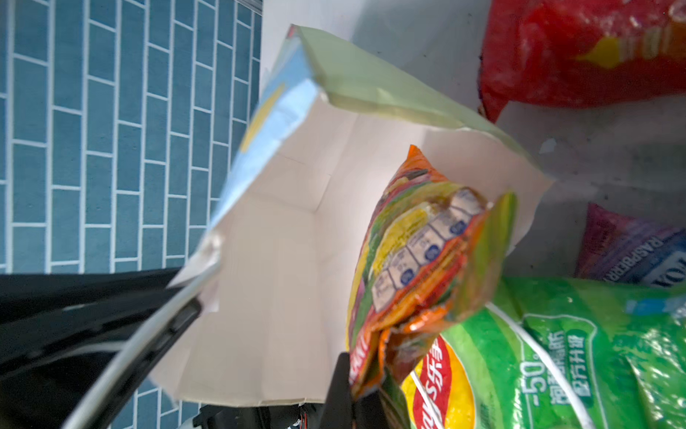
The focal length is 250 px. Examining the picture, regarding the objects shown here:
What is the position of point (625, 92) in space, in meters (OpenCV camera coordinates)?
(0.157, -0.063, 0.137)

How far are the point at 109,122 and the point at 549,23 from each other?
2.156ft

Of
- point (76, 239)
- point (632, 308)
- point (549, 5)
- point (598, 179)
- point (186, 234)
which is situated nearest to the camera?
point (632, 308)

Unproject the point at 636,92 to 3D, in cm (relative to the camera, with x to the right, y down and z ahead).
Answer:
(16.0, -6.2, 13.4)

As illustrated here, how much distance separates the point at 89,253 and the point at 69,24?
375 millimetres

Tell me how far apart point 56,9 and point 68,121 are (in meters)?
0.166

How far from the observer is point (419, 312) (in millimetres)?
69

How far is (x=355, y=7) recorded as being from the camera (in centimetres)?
35.1

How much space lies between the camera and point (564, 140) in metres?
0.175

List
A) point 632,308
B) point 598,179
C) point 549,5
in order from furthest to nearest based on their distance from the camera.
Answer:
point 598,179, point 549,5, point 632,308

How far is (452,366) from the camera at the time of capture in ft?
0.507

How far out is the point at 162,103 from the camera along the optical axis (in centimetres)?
53.4

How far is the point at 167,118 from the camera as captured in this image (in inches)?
21.36

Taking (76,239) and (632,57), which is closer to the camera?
(632,57)

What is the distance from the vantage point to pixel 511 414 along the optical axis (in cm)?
12.7

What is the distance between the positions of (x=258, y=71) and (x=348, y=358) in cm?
72.7

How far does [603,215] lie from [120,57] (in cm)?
72.6

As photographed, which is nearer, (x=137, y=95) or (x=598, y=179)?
(x=598, y=179)

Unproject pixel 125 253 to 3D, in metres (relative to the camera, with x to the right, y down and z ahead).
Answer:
(-0.450, 0.075, 0.519)

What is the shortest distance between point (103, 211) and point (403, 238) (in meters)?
0.636

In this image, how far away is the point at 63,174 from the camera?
449 mm

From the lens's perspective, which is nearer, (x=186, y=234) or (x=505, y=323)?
(x=505, y=323)

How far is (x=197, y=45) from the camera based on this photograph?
57.0 centimetres
